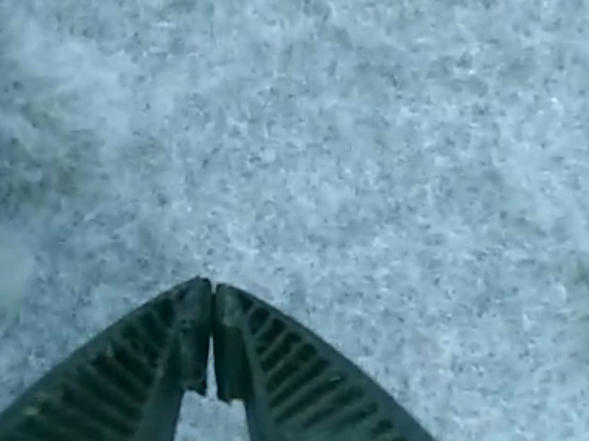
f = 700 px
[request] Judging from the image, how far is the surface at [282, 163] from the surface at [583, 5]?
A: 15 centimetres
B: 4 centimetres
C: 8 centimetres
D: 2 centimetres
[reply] C
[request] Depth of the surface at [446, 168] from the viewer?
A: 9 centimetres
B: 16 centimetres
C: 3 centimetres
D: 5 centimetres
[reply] B
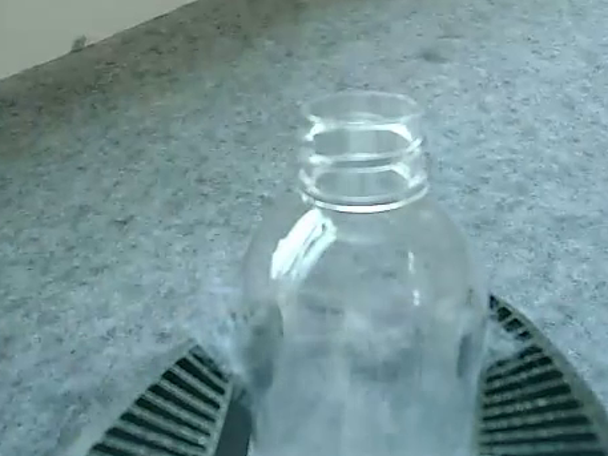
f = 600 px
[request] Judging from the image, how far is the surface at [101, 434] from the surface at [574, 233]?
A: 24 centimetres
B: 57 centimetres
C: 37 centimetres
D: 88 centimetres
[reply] A
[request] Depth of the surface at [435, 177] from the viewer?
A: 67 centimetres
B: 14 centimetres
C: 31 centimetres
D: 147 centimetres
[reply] C
